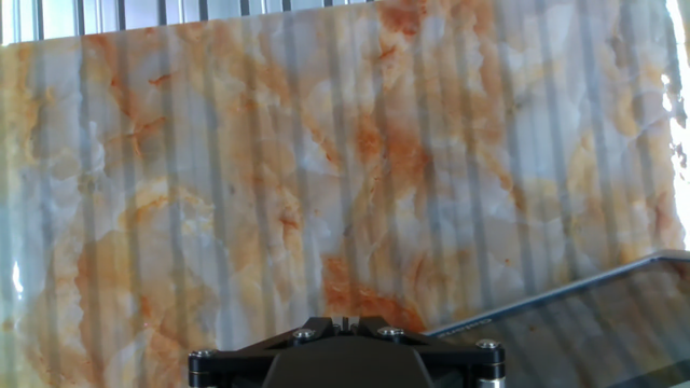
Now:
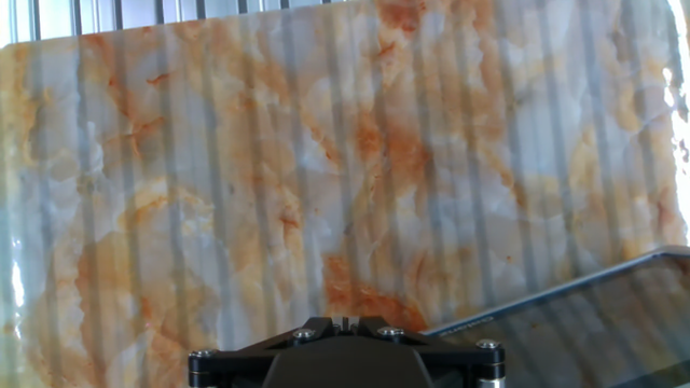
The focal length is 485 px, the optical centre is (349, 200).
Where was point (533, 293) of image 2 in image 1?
[531, 296]
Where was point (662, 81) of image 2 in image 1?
[660, 87]
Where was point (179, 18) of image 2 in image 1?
[182, 20]
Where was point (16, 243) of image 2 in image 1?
[17, 240]
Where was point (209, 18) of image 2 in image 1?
[212, 20]
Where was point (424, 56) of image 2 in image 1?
[424, 60]
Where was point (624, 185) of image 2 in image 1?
[622, 190]
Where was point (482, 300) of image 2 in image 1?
[480, 302]
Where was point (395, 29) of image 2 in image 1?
[396, 33]
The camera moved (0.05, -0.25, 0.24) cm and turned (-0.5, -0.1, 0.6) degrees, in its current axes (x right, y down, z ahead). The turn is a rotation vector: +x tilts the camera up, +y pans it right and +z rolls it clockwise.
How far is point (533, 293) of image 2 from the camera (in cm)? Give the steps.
Match in image 1: (531, 296)
Lens distortion: small
Corrected for the turn = (531, 296) rotated by (0.5, 0.1, -0.6) degrees = (533, 290)
Parallax in y = 290 - 293 = -3 px, too small to triangulate
Depth by eye: about 44.0 cm
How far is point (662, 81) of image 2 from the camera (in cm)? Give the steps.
Match in image 1: (660, 87)
Lens distortion: small
Corrected for the turn = (660, 87) rotated by (0.5, 0.1, -0.6) degrees = (661, 79)
Parallax in y = 79 - 81 = -2 px, too small to triangulate
Depth by eye: about 44.8 cm
